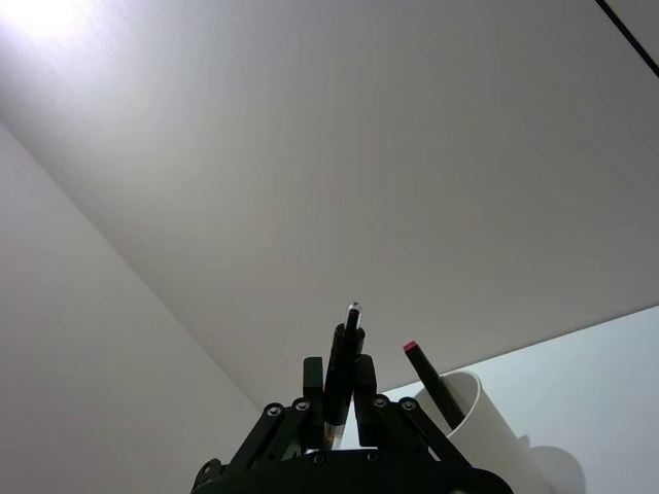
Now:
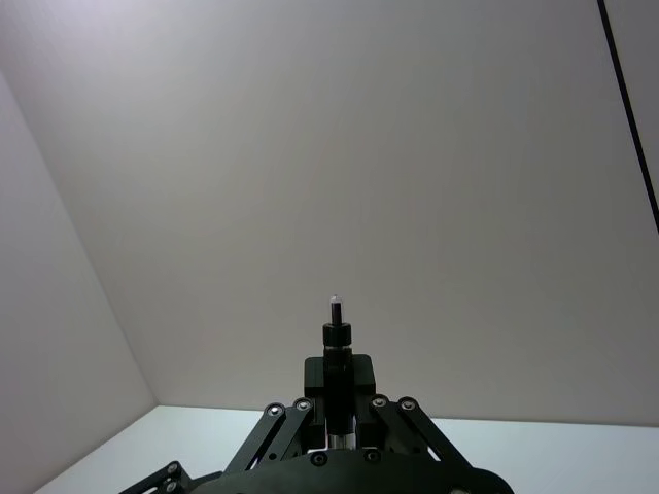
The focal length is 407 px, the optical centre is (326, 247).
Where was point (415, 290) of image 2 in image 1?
[454, 238]
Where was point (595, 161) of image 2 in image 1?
[568, 50]
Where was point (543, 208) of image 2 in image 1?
[538, 115]
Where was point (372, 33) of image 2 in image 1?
[327, 26]
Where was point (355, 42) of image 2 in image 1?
[316, 41]
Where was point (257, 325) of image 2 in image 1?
[329, 324]
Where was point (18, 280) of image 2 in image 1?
[121, 353]
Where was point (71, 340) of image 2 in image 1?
[179, 391]
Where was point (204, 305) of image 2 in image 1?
[278, 323]
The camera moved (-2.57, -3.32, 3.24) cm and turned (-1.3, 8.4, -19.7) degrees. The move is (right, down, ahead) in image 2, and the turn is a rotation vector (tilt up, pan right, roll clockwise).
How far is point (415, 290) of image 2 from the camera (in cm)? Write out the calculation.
In image 1: (454, 238)
Lens distortion: small
Without the rotation = (454, 238) rotated by (1.3, -8.4, 19.7) degrees = (389, 262)
Parallax in y = 262 - 290 = -28 px
Pixels from centre = 262 - 247 = 15 px
Depth = (focal length · move down - pixels from centre · move ahead) / parallax = (407 · (-3.32) - 15 · 3.24) / (-28) = (-1351.24 - 48.6) / (-28) = -1399.84 / (-28) = 50.0 cm
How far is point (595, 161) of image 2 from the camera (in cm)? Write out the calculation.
In image 1: (568, 50)
Lens distortion: small
Without the rotation = (568, 50) rotated by (1.3, -8.4, 19.7) degrees = (544, 132)
Parallax in x = 544 - 595 = -51 px
Pixels from centre = 544 - 326 = 218 px
Depth = (focal length · move right - pixels from centre · move ahead) / parallax = (407 · (-2.57) - 218 · 3.24) / (-51) = (-1045.99 - 706.32) / (-51) = -1752.31 / (-51) = 34.4 cm
